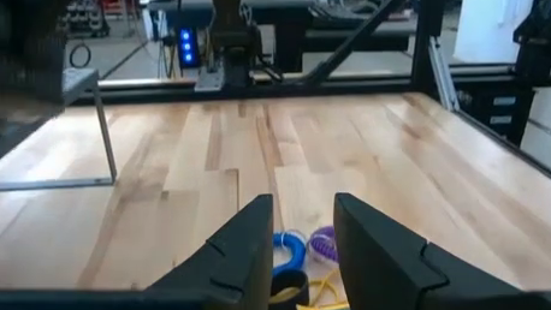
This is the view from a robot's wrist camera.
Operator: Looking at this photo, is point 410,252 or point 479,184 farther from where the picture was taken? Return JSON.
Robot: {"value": "point 479,184"}
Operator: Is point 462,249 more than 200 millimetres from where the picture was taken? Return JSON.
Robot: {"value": true}
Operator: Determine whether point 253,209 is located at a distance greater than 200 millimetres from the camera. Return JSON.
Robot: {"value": false}
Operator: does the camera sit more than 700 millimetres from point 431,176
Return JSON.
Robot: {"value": false}
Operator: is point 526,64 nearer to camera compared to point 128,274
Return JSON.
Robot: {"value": false}
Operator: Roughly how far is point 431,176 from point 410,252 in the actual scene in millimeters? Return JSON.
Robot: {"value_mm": 430}
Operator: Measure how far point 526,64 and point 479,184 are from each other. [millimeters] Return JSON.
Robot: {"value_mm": 485}
